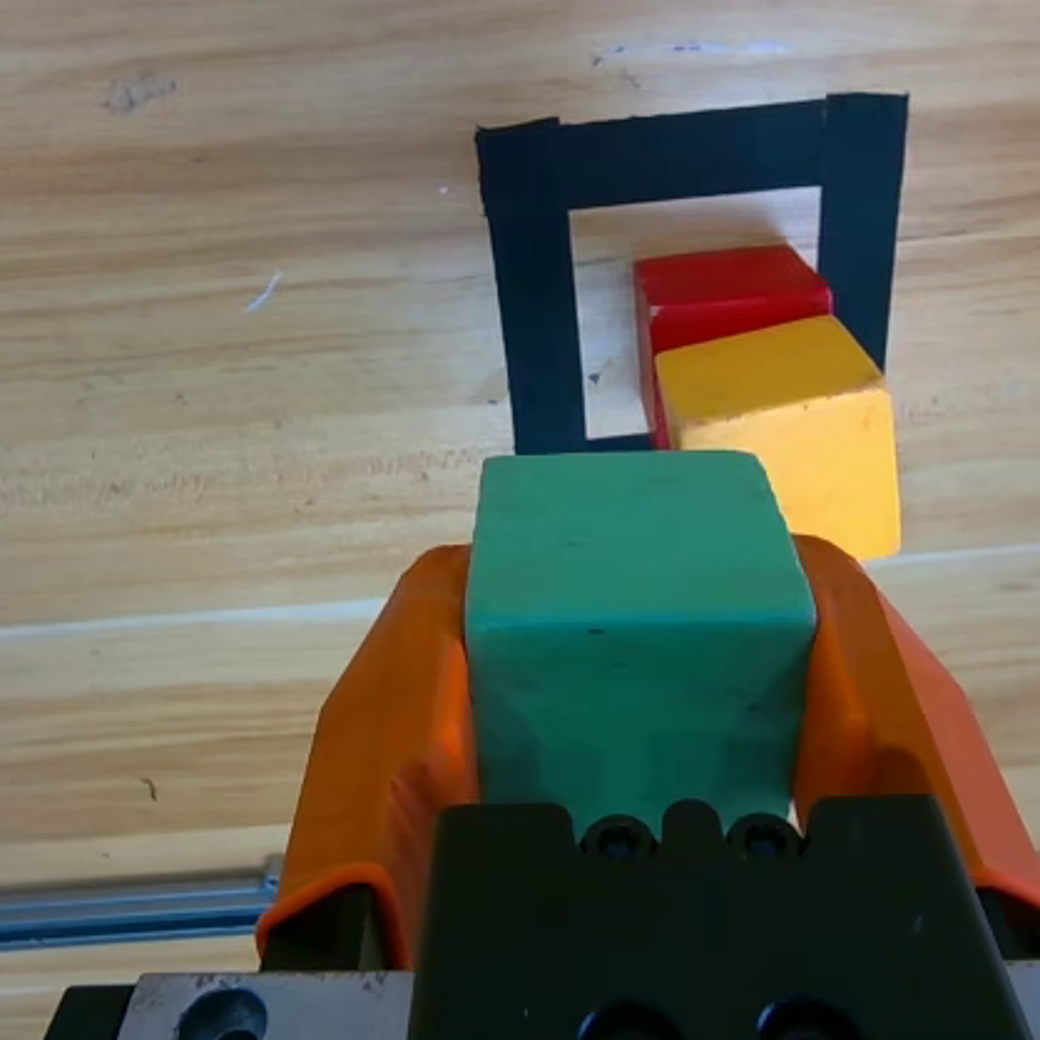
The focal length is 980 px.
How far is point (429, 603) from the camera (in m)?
0.121
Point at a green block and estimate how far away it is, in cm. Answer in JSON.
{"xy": [643, 608], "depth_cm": 11.4}
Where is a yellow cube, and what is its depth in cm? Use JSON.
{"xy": [792, 391], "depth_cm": 18.6}
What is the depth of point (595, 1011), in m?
0.065
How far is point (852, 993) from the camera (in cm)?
6.5
